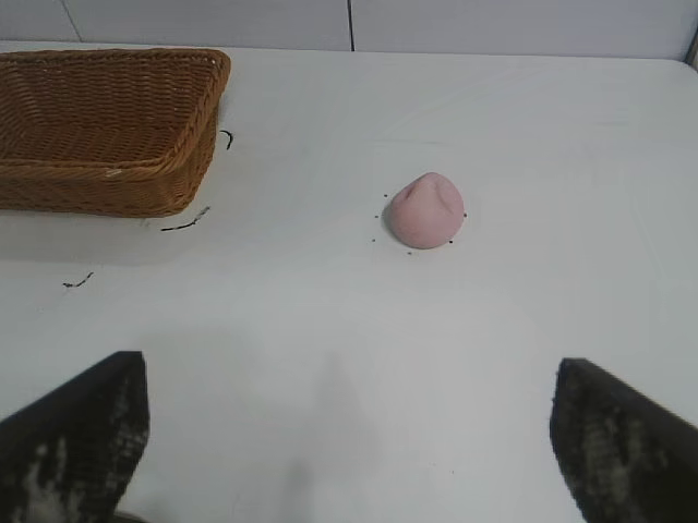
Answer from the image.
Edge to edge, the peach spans 2.6in.
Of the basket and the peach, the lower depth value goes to the peach.
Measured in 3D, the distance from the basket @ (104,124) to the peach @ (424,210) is 15.0in.
